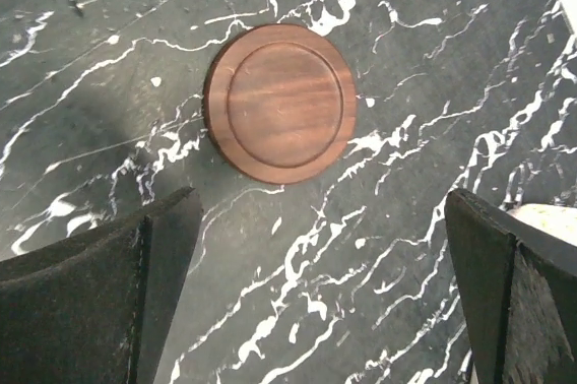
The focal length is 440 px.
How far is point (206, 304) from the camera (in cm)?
23.9
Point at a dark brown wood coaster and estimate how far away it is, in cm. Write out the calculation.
Pixel: (280, 94)
Edges: (280, 24), (280, 183)
Size in pixels = 183 - 24 = 159 px
Real size ~ 8.8 cm
Depth = focal length * real size / size in pixels = 440 * 8.8 / 159 = 24.4 cm
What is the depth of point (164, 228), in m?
0.119
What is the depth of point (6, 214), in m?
0.193
